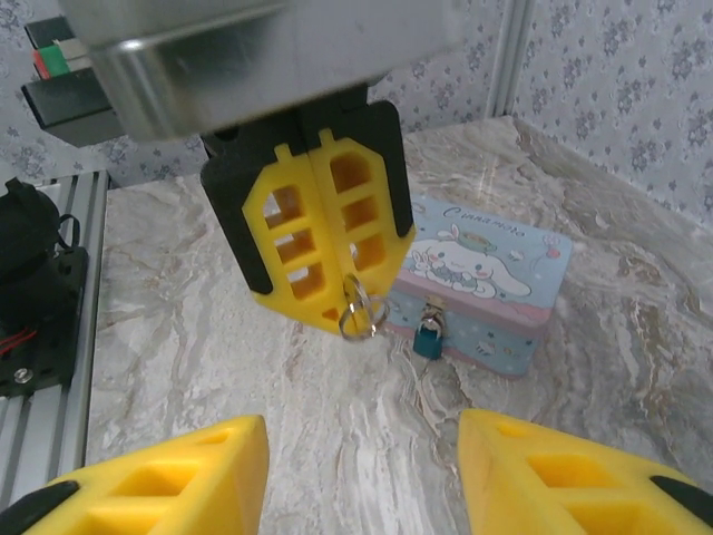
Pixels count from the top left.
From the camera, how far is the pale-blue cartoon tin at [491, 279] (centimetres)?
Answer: 36.9 centimetres
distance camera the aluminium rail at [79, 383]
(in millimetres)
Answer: 384 millimetres
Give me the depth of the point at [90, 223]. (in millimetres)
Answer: 570 millimetres
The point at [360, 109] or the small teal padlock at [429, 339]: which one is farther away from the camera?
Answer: the small teal padlock at [429, 339]
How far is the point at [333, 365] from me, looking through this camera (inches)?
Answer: 15.6 inches
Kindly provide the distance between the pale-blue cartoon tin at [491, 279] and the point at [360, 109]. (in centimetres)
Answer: 28.9 centimetres
